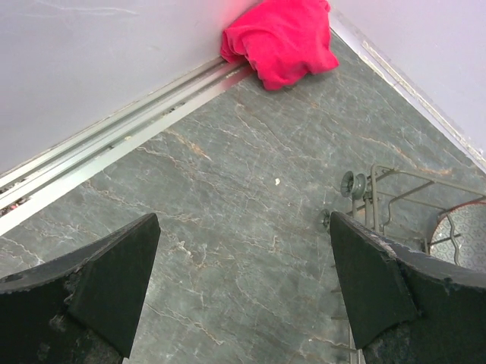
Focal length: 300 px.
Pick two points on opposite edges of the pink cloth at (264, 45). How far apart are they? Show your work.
True span ≈ 18.1 cm
Edge pixels: (220, 52), (330, 35)
Apparent span = √((330 − 220)² + (52 − 35)²) = 111 px
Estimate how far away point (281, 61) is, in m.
0.408
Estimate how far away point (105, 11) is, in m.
0.288
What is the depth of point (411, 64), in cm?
52.4
